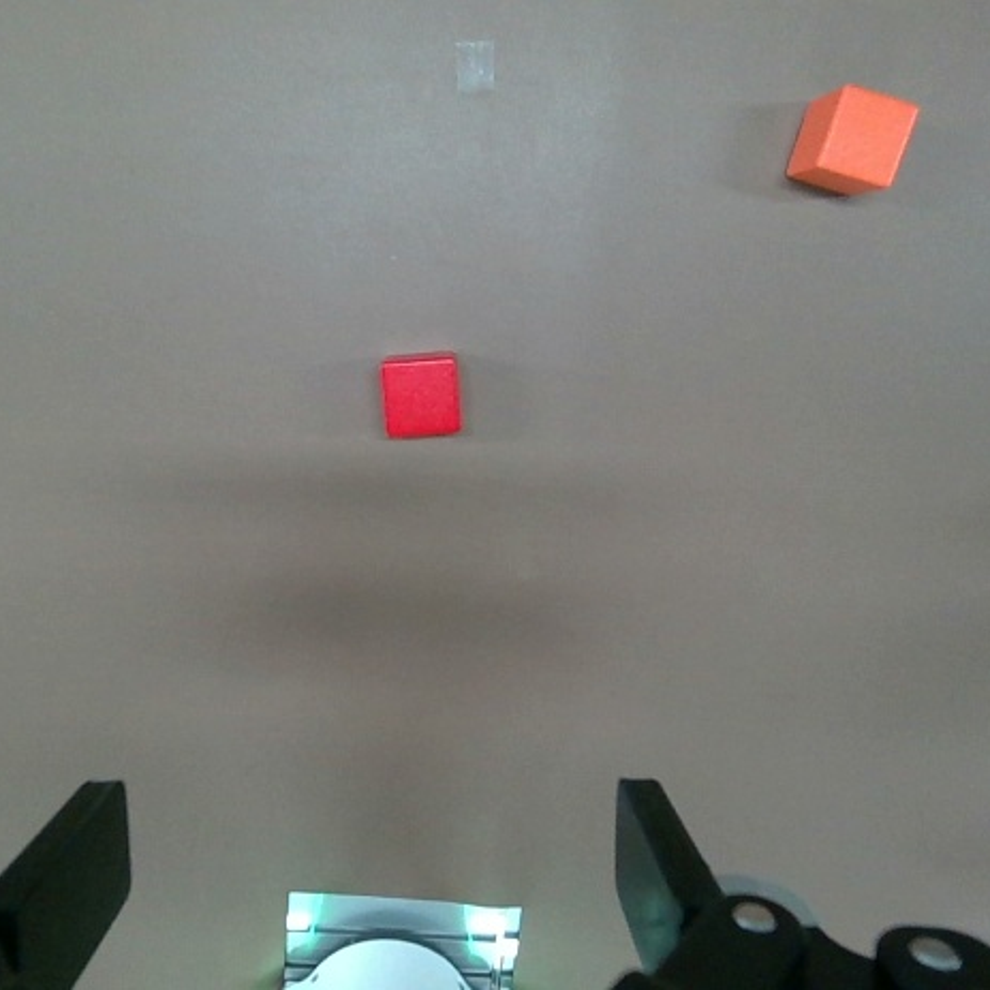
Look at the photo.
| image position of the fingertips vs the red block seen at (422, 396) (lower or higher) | lower |
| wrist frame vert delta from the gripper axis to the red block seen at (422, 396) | 8.7 cm up |
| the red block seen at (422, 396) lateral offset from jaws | 0.7 cm to the right |
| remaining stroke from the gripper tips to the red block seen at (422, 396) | 38.7 cm |
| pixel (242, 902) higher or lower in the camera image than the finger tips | lower |
